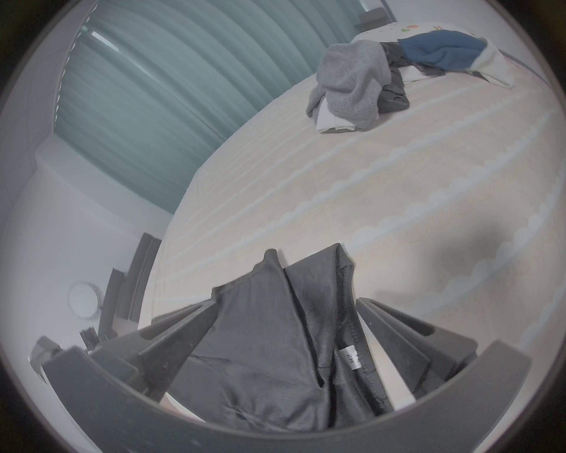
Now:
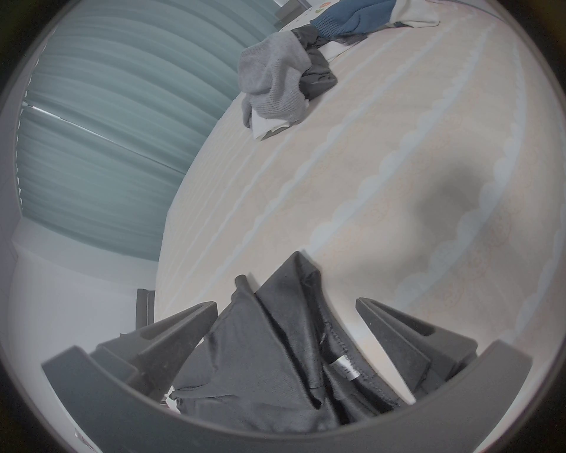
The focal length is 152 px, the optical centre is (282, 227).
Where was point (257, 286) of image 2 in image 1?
[286, 263]
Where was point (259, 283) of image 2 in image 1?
[289, 261]
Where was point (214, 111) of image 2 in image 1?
[272, 89]
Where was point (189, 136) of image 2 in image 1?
[240, 105]
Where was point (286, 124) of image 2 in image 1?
[352, 127]
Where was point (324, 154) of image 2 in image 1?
[383, 168]
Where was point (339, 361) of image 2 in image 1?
[347, 349]
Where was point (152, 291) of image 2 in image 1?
[158, 239]
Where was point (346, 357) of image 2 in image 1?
[354, 348]
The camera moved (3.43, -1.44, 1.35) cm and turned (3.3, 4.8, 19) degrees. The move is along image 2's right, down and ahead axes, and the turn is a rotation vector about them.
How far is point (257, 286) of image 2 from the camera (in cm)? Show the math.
Match in image 1: (286, 263)
Lens distortion: small
Corrected for the turn = (286, 263) rotated by (-3.3, -4.8, -19) degrees = (287, 271)
Shift in x = 287 - 257 = 30 px
Pixels from centre = 287 - 282 = 5 px
Depth = (focal length * move right - pixels from centre * move ahead) / shift = (152 * 3.43 - 5 * 1.35) / 30 = (521.36 - 6.75) / 30 = 514.61 / 30 = 17.2 cm
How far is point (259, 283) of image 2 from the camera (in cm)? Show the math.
Match in image 1: (289, 261)
Lens distortion: small
Corrected for the turn = (289, 261) rotated by (-3.3, -4.8, -19) degrees = (289, 268)
Shift in x = 289 - 259 = 30 px
Pixels from centre = 289 - 282 = 7 px
Depth = (focal length * move right - pixels from centre * move ahead) / shift = (152 * 3.43 - 7 * 1.35) / 30 = (521.36 - 9.45) / 30 = 511.91 / 30 = 17.1 cm
